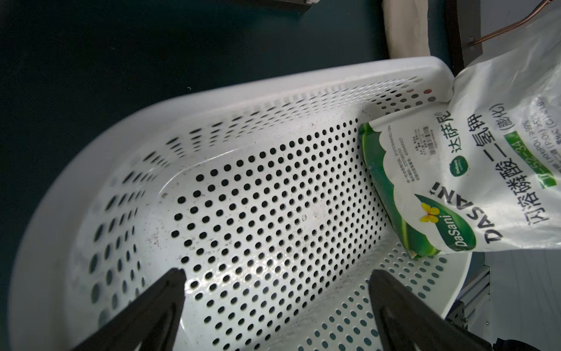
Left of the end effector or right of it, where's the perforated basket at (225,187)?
left
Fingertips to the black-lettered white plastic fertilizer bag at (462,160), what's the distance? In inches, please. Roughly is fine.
8
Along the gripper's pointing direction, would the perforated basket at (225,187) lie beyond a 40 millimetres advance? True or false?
true
